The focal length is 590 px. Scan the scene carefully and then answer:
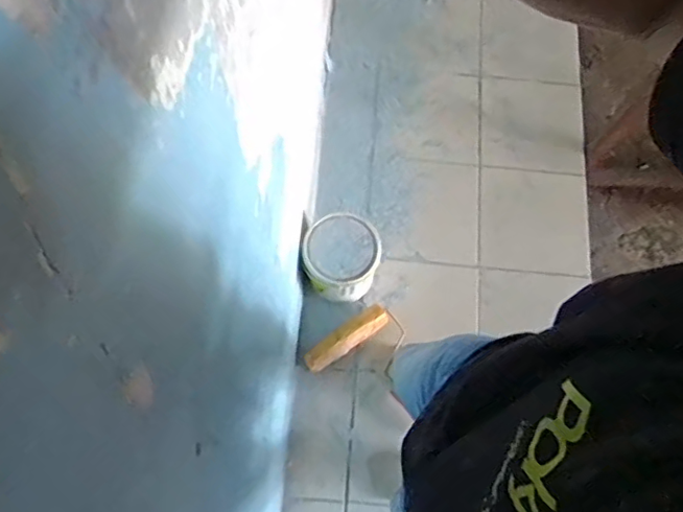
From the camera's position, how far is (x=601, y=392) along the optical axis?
1.407 feet

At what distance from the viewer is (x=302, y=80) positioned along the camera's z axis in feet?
5.275

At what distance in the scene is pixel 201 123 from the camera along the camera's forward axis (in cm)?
50.7

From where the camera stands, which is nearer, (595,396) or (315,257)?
(595,396)

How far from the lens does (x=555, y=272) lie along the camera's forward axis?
5.126 feet

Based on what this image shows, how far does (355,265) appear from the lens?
1.351 metres

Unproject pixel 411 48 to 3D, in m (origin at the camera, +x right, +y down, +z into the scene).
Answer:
(0.205, -0.604, 1.711)

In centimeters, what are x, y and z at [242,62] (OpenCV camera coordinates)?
(-25.3, -49.7, 150.7)

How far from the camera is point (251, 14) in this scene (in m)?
1.549

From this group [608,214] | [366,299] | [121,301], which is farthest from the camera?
[608,214]

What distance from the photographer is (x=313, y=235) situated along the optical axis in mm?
1392

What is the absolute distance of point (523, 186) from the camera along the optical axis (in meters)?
1.644

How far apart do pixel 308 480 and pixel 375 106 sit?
3.323 ft

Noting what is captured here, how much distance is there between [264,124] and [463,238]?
618 mm

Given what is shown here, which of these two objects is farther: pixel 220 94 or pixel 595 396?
pixel 220 94

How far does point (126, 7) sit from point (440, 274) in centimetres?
127.0

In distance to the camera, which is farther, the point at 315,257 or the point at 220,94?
the point at 315,257

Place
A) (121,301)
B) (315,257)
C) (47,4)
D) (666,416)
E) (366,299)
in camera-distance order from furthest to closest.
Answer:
(366,299)
(315,257)
(666,416)
(121,301)
(47,4)

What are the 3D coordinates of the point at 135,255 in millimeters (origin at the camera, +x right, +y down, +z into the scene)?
(-135, 0, 383)

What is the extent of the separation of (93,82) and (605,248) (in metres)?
1.862

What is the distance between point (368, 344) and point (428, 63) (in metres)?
0.849

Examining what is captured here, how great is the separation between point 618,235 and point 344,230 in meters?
0.989

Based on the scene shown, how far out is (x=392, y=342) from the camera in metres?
1.463
